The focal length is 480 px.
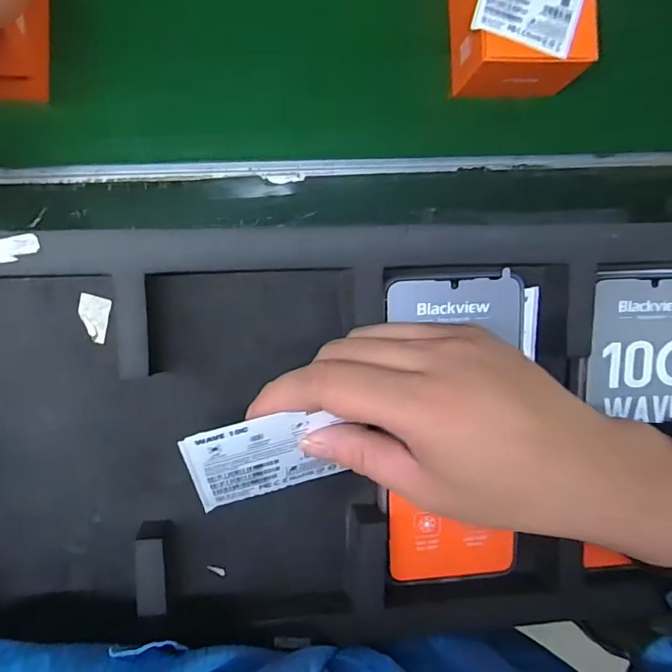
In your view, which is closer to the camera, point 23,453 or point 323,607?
point 23,453

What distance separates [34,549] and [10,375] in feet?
0.308

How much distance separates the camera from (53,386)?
23.0cm

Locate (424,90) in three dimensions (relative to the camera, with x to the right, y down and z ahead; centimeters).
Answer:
(10.0, -29.4, 62.3)

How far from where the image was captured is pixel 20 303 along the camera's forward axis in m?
0.222

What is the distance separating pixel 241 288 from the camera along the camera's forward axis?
0.250 metres

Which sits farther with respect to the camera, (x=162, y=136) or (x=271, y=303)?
(x=162, y=136)

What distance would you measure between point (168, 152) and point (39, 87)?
35.0 centimetres

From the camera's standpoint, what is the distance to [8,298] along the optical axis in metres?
0.220

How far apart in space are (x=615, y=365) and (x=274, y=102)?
0.574m

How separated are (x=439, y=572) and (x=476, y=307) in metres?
0.150

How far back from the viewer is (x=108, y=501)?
240 millimetres

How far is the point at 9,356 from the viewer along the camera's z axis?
22.3 centimetres

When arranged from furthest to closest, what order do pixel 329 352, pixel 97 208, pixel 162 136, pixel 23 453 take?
pixel 162 136 → pixel 97 208 → pixel 23 453 → pixel 329 352

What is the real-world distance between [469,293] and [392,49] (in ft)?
1.526

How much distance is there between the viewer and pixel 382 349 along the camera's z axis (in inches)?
7.42

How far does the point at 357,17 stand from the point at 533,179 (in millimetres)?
311

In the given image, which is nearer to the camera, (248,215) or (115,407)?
(115,407)

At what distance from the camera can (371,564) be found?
252 millimetres

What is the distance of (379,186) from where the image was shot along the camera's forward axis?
446mm

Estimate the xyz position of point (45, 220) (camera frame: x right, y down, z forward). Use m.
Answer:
(-0.243, -0.094, 0.378)

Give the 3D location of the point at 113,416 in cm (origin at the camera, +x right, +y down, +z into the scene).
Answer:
(-11.9, 4.3, 23.7)

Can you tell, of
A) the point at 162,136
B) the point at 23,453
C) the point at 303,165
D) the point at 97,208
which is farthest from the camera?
the point at 162,136
